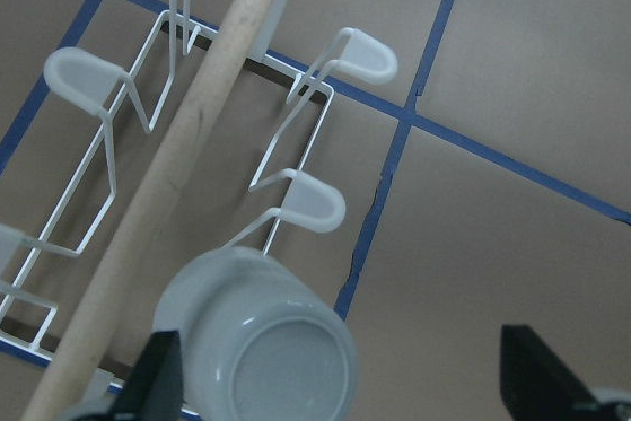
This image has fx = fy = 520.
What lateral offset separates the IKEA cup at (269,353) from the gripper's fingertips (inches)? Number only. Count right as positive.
-0.9
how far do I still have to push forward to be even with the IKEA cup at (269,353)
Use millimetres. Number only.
14
